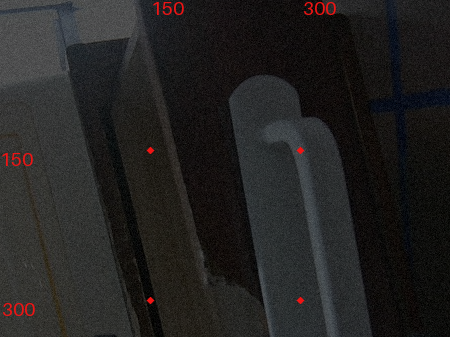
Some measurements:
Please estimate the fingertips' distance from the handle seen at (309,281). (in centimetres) Approx. 2.6 centimeters
